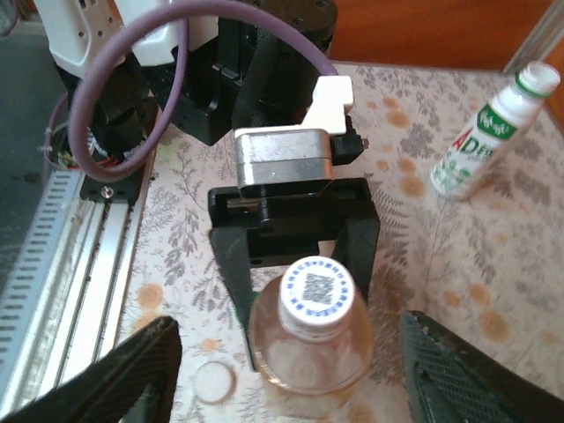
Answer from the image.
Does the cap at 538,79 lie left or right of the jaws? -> right
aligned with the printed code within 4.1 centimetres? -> Yes
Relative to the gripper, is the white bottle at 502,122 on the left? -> No
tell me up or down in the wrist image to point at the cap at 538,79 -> up
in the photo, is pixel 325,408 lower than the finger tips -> Yes
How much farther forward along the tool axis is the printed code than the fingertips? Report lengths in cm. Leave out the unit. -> 3.4
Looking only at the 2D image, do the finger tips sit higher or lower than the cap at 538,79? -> Lower
